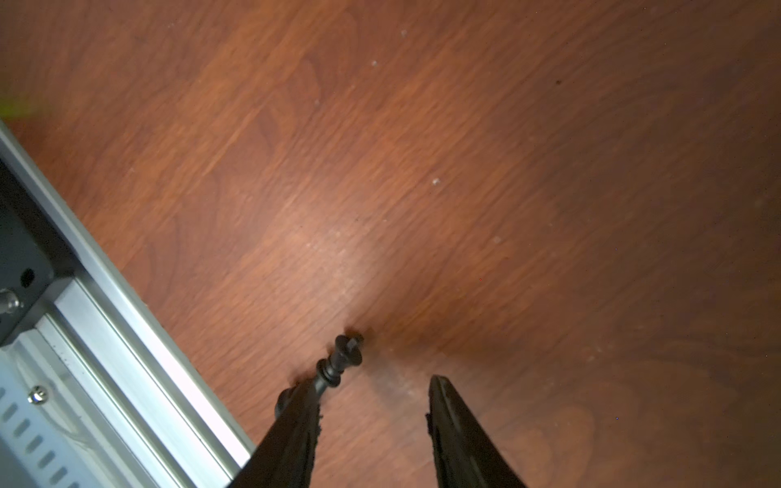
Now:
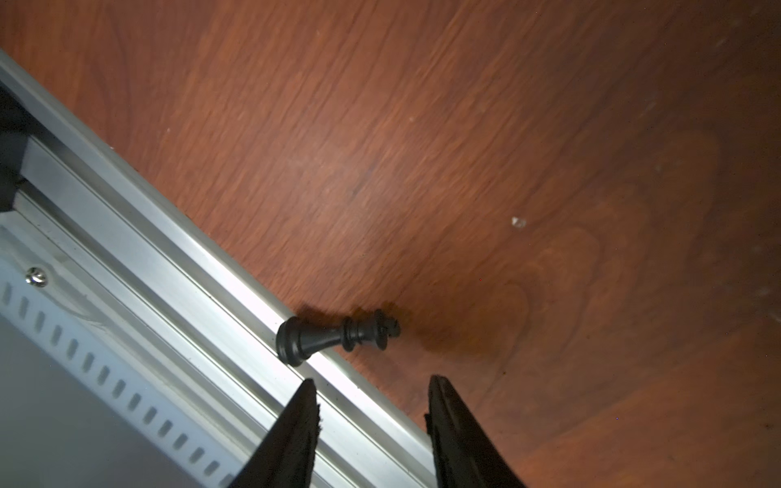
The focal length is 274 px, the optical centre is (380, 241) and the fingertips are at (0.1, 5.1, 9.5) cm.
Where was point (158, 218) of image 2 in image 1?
[160, 353]
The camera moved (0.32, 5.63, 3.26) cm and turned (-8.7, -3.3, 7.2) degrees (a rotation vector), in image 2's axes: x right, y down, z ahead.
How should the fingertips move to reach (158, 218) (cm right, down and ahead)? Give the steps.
In image 1: (160, 353)
Lens distortion: small, but non-square pixels can throw off triangulation
Depth by eye: about 12.0 cm
Right of the camera = (x - centre x) * depth / focal length = (158 - 380) * 12.0 / 274 = -9.7 cm
Down from the camera = (y - centre y) * depth / focal length = (218 - 241) * 12.0 / 274 = -1.0 cm
From the fingertips = (right, down, depth) - fingertips = (-9.7, -1.0, 12.0) - (0.1, 5.1, 9.5) = (-9.8, -6.1, 2.5) cm
Would the fingertips close on that exact spot? no
